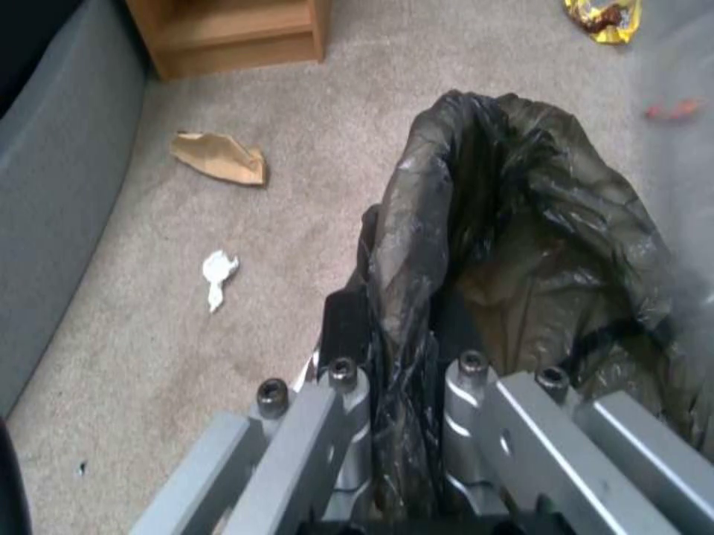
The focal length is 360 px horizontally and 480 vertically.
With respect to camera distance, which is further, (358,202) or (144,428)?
(358,202)

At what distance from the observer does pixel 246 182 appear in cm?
65.2

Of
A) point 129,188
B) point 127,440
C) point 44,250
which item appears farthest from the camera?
point 129,188

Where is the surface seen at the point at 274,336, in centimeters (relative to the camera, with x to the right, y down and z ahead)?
(-11.7, 6.8, 53.0)

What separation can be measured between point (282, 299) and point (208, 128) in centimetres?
38.4

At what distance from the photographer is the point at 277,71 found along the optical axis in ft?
2.725

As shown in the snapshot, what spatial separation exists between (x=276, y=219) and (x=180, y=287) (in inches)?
6.87

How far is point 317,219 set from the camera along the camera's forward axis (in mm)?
617

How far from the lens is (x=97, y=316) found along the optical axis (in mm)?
590

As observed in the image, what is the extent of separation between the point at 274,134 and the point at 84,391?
455mm

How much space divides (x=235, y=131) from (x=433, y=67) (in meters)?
0.423

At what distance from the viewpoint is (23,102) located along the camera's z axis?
0.555 meters

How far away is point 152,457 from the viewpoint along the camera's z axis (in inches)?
18.86

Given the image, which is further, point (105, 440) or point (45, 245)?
point (45, 245)

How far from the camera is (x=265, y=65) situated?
850 mm

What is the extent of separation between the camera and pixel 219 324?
0.553m

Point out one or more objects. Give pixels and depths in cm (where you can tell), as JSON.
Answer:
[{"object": "white tissue", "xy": [218, 273], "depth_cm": 58.3}, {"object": "dark liner", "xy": [535, 245]}, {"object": "tan paper", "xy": [219, 157], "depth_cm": 67.9}]

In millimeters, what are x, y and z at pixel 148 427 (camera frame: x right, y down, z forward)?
(-281, 157, 498)
